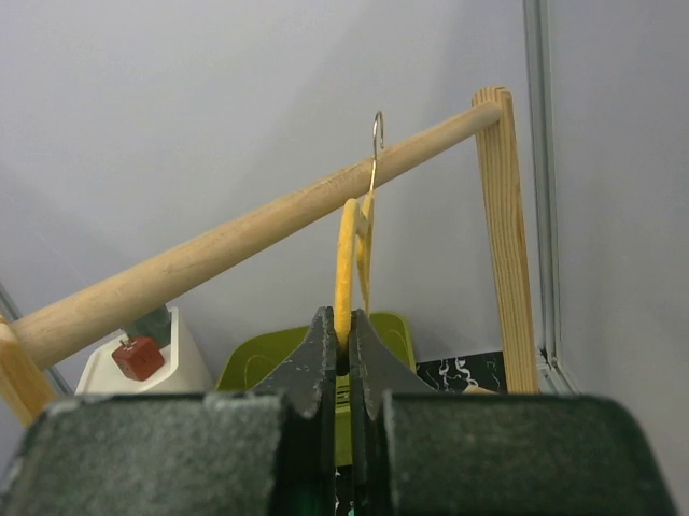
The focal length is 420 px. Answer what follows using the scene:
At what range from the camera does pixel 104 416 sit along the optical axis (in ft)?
0.109

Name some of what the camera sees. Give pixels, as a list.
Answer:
- hanger (347,253)

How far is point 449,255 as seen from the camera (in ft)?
2.880

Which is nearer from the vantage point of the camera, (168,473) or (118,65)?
(168,473)

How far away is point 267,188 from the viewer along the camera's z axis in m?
0.829

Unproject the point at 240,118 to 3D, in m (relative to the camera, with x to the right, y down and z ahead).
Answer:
(-0.199, -0.265, 0.773)

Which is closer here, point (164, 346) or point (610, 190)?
point (610, 190)

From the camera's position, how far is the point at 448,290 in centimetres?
91.3

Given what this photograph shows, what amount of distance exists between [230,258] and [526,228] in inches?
28.21

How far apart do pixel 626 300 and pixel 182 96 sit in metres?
0.801

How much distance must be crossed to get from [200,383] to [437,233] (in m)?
0.546

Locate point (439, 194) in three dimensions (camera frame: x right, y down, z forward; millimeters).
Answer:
(177, -134, 822)

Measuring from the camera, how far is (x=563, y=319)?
861mm

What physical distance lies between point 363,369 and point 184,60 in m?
0.799

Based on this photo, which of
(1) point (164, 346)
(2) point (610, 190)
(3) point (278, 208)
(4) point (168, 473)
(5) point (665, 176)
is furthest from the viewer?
(1) point (164, 346)

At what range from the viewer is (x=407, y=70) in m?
0.729

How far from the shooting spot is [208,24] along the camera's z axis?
707 mm

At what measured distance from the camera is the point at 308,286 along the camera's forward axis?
91.8 centimetres
